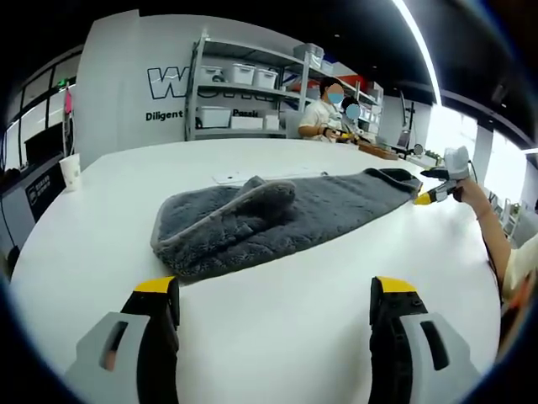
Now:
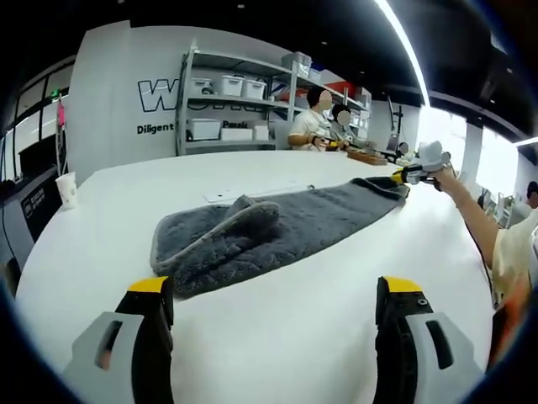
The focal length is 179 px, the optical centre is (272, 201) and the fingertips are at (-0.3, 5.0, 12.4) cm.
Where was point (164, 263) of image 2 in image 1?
[165, 242]
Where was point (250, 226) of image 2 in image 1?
[264, 206]
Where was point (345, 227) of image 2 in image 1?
[361, 214]
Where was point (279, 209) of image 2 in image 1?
[295, 189]
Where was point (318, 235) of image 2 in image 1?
[334, 220]
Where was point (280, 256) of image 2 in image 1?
[296, 240]
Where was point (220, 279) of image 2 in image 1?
[229, 262]
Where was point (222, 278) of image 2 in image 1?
[231, 261]
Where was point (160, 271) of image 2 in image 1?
[161, 251]
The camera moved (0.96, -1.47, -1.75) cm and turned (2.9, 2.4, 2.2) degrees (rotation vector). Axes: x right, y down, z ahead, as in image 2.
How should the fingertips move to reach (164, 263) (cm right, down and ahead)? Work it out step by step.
Match in image 1: (165, 242)
Lens distortion: too large to triangulate
Depth by eye ≈ 14.1 cm
Right of the camera ≈ -10.4 cm
Down from the camera ≈ 6.0 cm
Offset = (right, down, depth) - fingertips = (-10.4, 6.0, 14.1) - (-0.3, 5.0, 12.4) = (-10.1, 1.0, 1.7) cm
Between the fingers? no
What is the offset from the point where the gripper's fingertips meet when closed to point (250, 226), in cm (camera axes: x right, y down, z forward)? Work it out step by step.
Match in image 1: (264, 206)
Lens distortion: too large to triangulate
Depth by eye ≈ 21.6 cm
Right of the camera = (x - centre x) · depth / focal length = (250 - 272) · 21.6 / 179 = -2.7 cm
Down from the camera = (y - centre y) · depth / focal length = (226 - 201) · 21.6 / 179 = 3.0 cm
Offset = (right, down, depth) - fingertips = (-2.7, 3.0, 21.6) - (-0.3, 5.0, 12.4) = (-2.4, -2.0, 9.2) cm
Between the fingers? no
